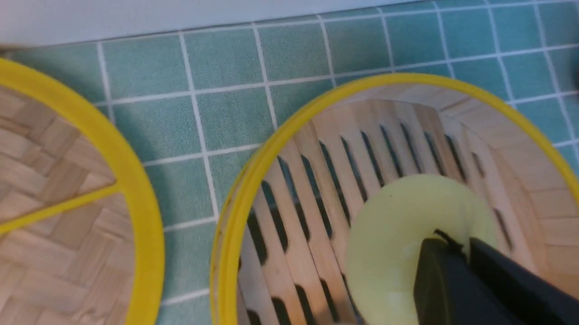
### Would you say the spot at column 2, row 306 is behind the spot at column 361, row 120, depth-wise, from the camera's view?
no

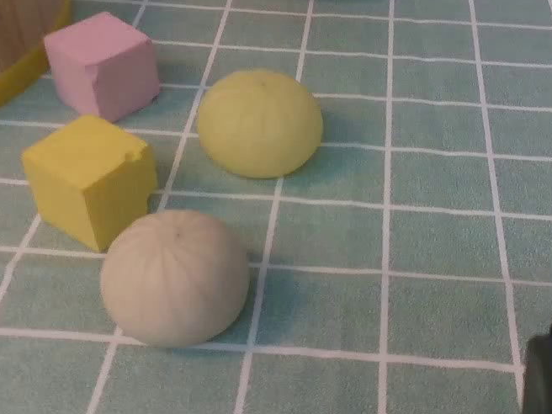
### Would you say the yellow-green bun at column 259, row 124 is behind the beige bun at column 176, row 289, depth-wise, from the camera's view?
yes

